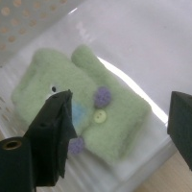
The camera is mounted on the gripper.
From the camera's point of view, is the small glossy button seen at column 100, row 116 or the spot at column 74, row 15 farther away? Answer in JSON.
Answer:
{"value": "spot at column 74, row 15"}
From where the camera stands, is the spot at column 67, row 122 or the spot at column 34, row 111 closer? Answer in JSON.
Answer:
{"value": "spot at column 67, row 122"}
Can you tell how far the spot at column 19, row 63 is from the camera? I need it in cm. Answer in JSON.
Answer:
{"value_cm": 25.4}
Could you check if the spot at column 98, row 34 is closer to the camera than 50 cm? Answer in JSON.
Answer:
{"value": true}
Between the spot at column 32, row 35 and the spot at column 48, row 131, which is further from where the shot was taken? Answer in JSON.
Answer:
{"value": "spot at column 32, row 35"}
